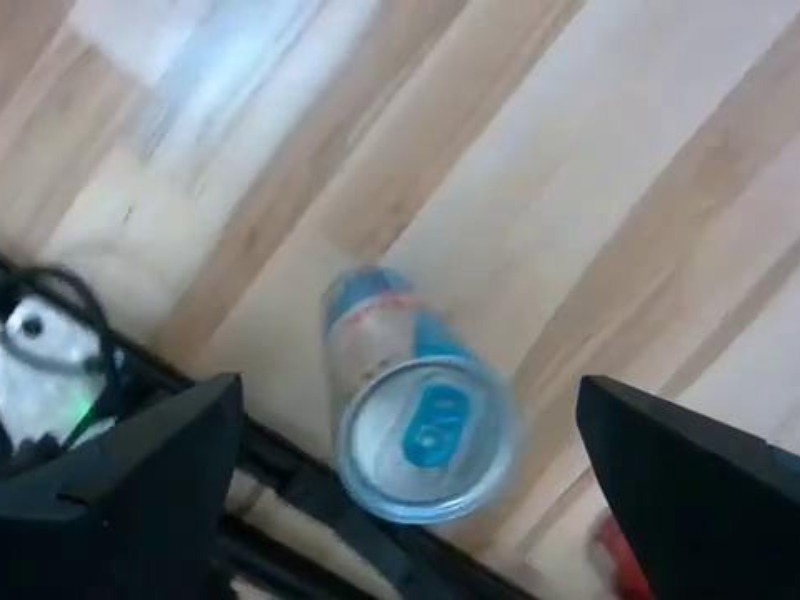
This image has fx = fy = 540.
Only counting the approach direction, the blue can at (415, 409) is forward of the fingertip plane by 4 centimetres.
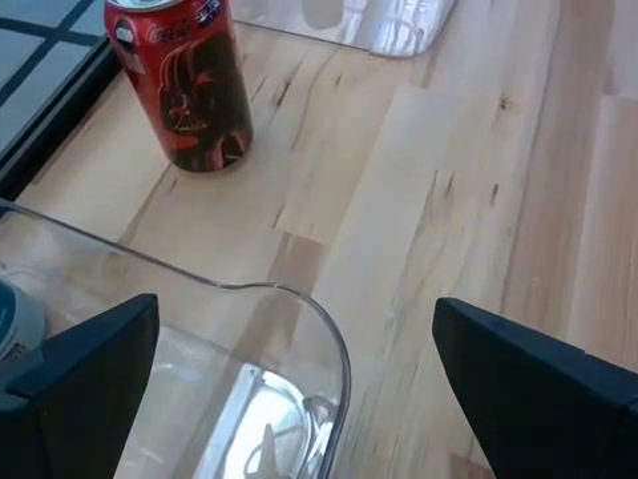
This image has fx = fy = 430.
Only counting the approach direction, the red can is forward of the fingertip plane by 15 centimetres.
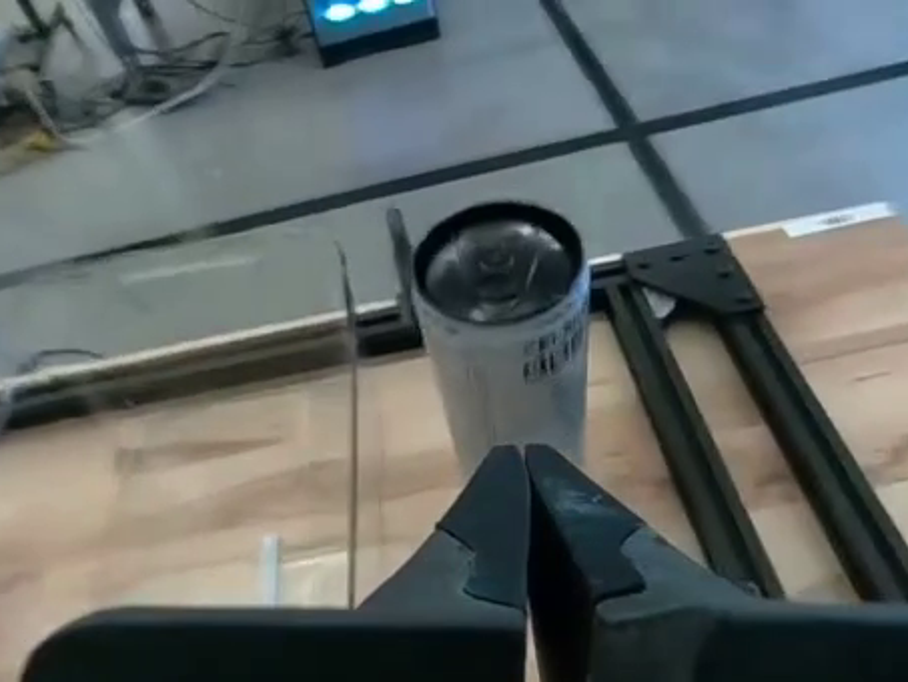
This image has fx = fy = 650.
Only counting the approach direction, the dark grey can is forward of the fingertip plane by 9 centimetres.
